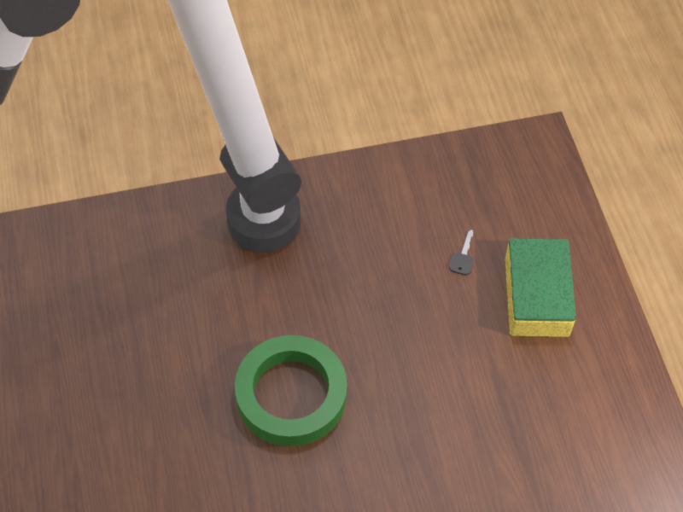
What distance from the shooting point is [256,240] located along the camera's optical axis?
1364mm

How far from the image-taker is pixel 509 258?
135.1cm

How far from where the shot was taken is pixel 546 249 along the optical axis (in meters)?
1.35

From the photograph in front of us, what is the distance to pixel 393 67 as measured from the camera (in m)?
2.42

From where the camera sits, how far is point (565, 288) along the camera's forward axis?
1323 millimetres

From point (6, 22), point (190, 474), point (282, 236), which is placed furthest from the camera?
point (282, 236)

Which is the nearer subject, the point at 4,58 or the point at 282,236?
the point at 4,58

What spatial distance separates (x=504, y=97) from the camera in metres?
2.38

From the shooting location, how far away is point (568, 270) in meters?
1.33

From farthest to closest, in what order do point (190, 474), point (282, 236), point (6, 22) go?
point (282, 236)
point (190, 474)
point (6, 22)

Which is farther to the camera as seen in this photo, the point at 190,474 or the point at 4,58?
the point at 190,474

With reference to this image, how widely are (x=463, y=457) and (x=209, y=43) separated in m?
0.48

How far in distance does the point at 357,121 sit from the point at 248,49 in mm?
267

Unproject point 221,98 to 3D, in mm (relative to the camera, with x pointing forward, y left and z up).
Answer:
(1167, 109, 143)

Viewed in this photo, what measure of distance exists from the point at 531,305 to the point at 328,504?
0.29 m

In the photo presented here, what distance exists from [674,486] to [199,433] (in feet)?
1.53

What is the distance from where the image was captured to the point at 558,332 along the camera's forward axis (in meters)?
1.33

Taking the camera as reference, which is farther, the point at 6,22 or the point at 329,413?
the point at 329,413

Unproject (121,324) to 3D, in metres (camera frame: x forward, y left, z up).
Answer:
(1.340, 0.229, -0.072)

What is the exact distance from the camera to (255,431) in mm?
1268

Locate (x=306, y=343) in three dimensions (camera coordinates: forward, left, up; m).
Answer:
(1.303, 0.036, -0.089)

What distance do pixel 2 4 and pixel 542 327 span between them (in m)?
0.66

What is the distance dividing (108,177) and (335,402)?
3.697 ft
